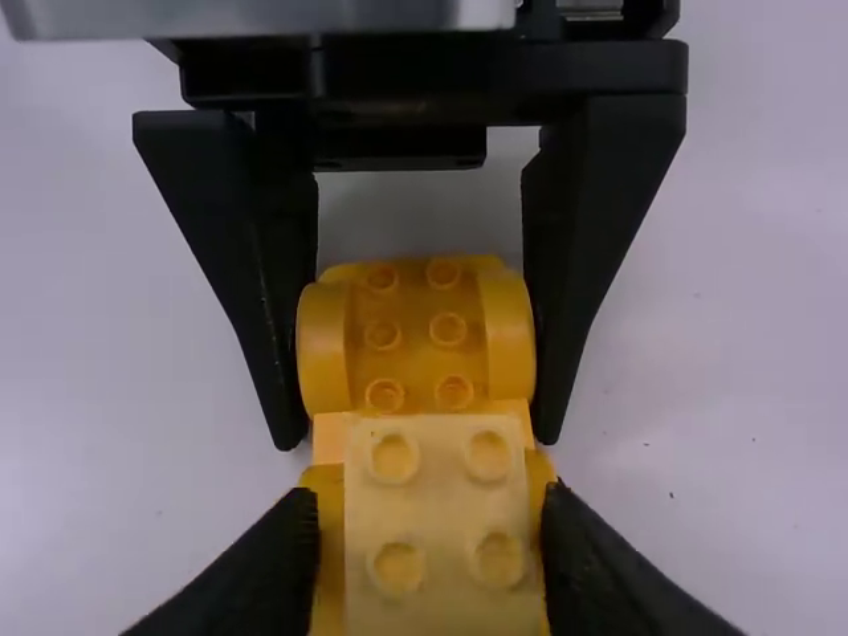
### What's the planar correction from the current tool axis to the pale brick at (444, 509)?
0.2 cm to the right; 0.9 cm up

